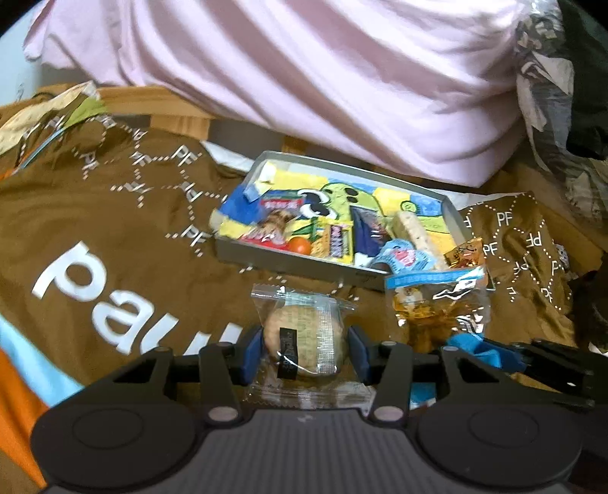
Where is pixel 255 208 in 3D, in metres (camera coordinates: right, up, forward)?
(-0.069, 0.075, 0.374)

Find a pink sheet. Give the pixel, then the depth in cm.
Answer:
(342, 84), 41.7 cm

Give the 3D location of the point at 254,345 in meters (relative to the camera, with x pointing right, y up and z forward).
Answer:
(-0.022, -0.035, 0.116)

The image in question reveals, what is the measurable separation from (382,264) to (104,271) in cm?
27.3

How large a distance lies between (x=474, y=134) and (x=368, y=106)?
26.8 cm

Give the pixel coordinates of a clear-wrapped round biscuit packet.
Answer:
[306, 344]

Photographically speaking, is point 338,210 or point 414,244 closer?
point 414,244

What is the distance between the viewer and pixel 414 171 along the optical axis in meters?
0.493

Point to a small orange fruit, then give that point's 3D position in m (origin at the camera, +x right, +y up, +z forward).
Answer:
[302, 247], at (-0.004, 0.018, 0.303)

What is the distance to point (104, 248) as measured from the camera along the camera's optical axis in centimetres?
20.8

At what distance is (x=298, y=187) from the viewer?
0.448 meters

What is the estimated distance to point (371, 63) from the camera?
42.0 cm

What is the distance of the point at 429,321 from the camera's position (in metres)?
0.170

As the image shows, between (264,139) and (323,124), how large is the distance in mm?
115

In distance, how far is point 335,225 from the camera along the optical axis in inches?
14.51

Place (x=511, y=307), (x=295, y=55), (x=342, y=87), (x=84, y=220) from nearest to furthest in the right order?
(x=84, y=220) < (x=511, y=307) < (x=295, y=55) < (x=342, y=87)

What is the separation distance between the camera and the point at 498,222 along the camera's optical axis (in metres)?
0.424

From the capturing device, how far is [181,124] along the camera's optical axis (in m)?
0.428

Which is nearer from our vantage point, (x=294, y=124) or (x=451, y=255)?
(x=451, y=255)

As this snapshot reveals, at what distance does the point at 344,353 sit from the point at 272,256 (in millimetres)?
177
